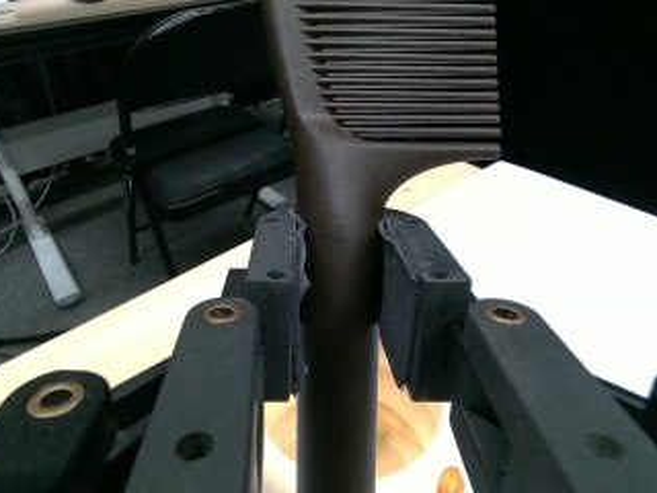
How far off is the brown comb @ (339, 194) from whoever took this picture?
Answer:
The brown comb @ (339, 194) sits about 10.1 cm away.
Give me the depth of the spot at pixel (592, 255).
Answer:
Roughly 41.7 cm from the viewpoint.
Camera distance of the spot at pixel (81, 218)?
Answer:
Roughly 161.1 cm.
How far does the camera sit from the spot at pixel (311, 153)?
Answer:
10.1 cm from the camera.
